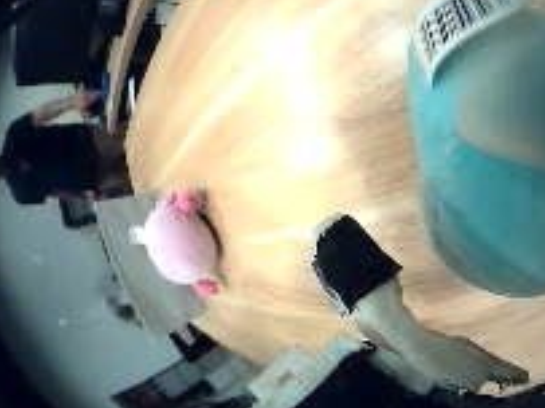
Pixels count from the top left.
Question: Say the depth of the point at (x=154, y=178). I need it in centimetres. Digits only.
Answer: 48.9

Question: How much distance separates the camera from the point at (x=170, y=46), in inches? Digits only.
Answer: 11.3

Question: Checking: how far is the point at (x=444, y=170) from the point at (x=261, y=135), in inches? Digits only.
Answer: 6.4

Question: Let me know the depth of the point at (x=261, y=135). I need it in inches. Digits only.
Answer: 7.5

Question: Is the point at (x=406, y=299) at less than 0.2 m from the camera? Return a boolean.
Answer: true

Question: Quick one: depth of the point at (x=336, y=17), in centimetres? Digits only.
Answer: 10.1

